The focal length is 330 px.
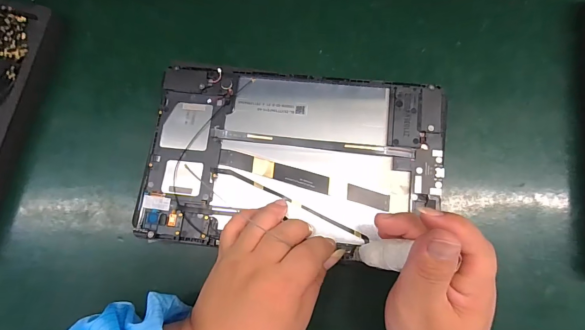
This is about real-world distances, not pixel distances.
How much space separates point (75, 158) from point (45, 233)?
0.234ft

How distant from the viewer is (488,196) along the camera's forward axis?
28.1 cm

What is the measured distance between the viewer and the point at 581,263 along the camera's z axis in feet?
0.870

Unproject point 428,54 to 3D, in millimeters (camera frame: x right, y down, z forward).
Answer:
(128, -103, 306)

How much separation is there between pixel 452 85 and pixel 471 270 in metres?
0.186

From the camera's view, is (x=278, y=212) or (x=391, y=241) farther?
(x=278, y=212)

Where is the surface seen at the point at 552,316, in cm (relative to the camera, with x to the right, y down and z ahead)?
(20.6, 12.0, 25.9)

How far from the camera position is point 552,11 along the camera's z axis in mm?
304

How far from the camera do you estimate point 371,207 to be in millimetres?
257

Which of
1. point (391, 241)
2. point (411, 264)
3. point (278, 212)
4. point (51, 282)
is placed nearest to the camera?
point (411, 264)

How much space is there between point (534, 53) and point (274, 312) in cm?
31.9

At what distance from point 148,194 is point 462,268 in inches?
9.14

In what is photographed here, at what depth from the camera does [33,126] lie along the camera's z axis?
0.302m

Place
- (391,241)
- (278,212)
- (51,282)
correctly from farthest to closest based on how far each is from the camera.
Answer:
(51,282) → (278,212) → (391,241)

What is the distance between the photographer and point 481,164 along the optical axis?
0.284 metres

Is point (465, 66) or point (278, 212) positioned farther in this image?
point (465, 66)

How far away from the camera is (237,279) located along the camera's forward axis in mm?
212

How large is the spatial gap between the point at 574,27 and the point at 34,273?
20.98 inches

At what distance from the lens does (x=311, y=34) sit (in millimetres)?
319

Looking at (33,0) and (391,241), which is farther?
(33,0)

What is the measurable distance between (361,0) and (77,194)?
1.067ft

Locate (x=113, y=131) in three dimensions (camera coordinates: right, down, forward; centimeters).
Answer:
(-17.0, -3.2, 31.1)

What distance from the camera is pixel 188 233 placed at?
262mm
